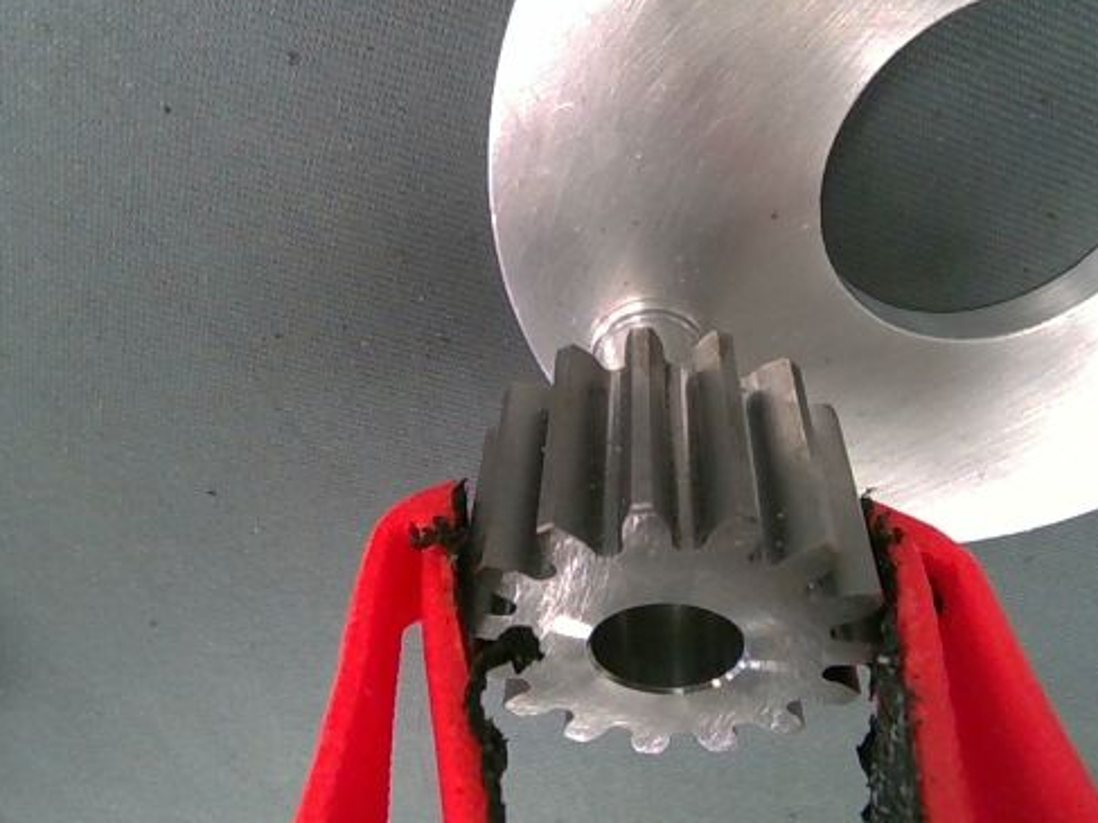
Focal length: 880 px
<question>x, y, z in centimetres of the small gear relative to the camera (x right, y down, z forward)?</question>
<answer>(0.9, 1.9, 7.8)</answer>
